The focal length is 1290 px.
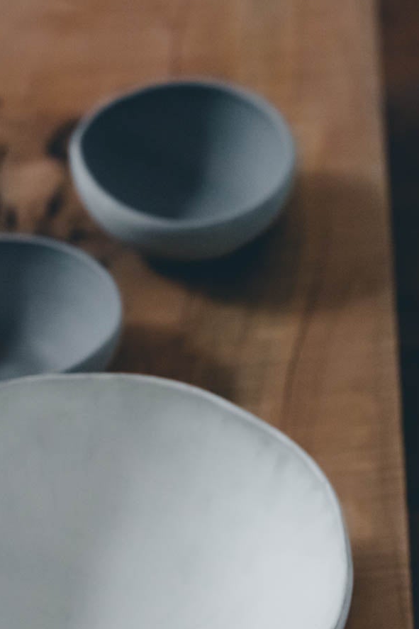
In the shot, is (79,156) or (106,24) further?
(106,24)

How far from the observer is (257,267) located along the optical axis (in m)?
1.10

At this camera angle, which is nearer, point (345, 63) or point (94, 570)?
point (94, 570)

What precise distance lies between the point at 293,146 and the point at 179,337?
0.68 feet

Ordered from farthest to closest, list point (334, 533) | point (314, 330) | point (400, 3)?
point (400, 3) → point (314, 330) → point (334, 533)

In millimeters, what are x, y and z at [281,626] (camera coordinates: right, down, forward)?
(47, 202, 823)

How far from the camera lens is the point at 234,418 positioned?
2.95 ft

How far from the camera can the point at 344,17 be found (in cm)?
133

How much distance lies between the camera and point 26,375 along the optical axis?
1.04 metres

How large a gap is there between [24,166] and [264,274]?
0.83 ft

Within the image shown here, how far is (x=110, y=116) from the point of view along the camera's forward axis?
117 centimetres

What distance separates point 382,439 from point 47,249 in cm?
32

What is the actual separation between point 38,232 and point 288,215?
0.22 meters

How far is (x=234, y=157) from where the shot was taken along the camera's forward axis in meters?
1.18

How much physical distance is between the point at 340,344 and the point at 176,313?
0.14 metres

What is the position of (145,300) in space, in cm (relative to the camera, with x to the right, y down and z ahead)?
(-5, -1, 108)

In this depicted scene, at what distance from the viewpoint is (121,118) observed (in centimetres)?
118

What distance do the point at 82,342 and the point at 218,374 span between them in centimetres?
11

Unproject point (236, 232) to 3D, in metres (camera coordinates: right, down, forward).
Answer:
(0.02, -0.07, 1.06)

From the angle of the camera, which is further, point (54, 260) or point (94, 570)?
point (54, 260)

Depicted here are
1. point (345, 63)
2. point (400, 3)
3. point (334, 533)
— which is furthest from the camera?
point (400, 3)

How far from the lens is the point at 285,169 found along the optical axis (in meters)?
1.11

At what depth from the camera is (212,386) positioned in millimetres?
998
